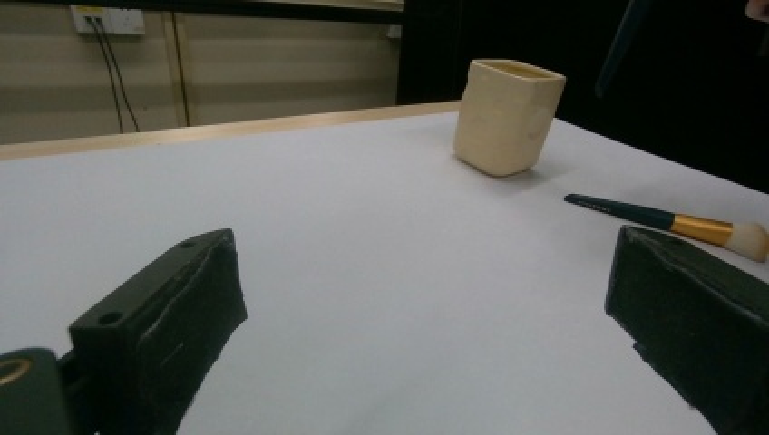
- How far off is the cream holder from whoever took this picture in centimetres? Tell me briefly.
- In camera coordinates, the cream holder has a depth of 39.5cm.
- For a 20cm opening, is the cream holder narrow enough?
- yes
